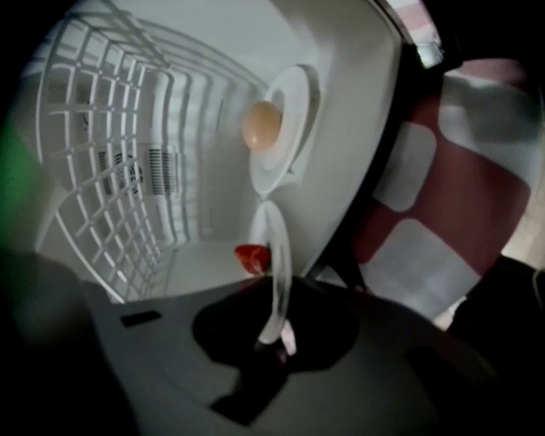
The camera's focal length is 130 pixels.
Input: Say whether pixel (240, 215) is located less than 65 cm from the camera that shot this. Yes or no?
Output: Yes
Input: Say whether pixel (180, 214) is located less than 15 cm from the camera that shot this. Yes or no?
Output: No
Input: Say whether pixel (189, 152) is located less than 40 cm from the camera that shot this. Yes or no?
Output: Yes
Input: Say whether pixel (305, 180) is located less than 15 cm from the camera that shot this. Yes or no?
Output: Yes
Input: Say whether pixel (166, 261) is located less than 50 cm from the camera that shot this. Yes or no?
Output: Yes
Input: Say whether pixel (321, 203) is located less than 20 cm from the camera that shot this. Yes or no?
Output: Yes
